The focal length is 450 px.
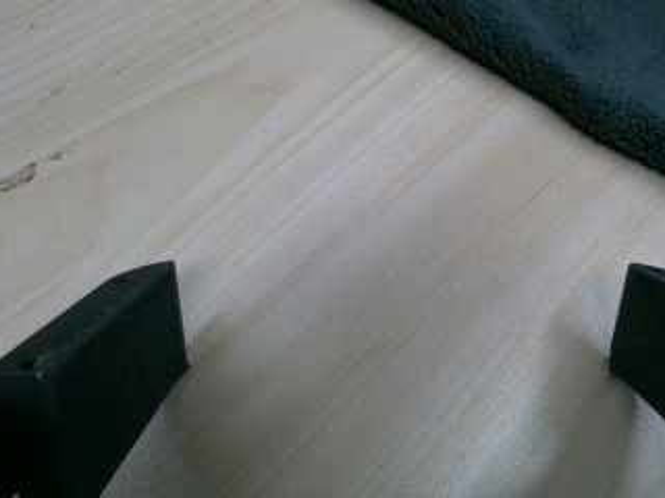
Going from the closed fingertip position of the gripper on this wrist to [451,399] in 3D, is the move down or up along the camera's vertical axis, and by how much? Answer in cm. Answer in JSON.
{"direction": "down", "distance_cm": 2.4}

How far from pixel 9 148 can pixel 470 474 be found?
0.143 meters

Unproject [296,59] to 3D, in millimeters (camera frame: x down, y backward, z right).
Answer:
(-59, -140, -11)

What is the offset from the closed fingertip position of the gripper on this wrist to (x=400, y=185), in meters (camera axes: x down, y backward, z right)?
(-0.024, -0.005, 0.002)

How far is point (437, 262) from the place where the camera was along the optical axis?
10.8cm

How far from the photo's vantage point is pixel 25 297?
0.108 m

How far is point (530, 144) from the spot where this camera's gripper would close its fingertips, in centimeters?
5.4

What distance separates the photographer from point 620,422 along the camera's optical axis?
0.089 m

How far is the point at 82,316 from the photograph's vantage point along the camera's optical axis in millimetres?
67

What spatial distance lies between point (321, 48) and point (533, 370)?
4.39 inches

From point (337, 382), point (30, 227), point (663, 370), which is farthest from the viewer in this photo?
point (30, 227)

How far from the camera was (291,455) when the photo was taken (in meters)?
0.090

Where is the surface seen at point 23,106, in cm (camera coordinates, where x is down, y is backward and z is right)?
(-4.2, -13.6, -9.0)

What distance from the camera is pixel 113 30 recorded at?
0.150 meters

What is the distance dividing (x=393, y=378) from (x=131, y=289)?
5.5 centimetres

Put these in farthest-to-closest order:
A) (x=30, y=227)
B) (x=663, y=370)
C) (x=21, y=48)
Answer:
(x=21, y=48)
(x=30, y=227)
(x=663, y=370)

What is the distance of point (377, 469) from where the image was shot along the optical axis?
0.088m

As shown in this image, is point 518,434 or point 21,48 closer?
point 518,434

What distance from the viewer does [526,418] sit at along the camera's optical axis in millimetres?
91

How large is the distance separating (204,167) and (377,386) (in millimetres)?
73

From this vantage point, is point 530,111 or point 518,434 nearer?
point 518,434

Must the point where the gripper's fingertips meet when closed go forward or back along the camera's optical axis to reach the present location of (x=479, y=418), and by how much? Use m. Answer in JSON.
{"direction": "back", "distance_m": 0.021}

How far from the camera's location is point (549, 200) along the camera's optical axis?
0.374 feet

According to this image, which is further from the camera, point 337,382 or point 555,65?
point 555,65

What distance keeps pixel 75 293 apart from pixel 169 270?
1.58 inches

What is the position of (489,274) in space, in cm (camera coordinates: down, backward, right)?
(0.6, -10.5, 3.7)

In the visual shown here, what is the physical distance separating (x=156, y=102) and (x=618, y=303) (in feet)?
0.441
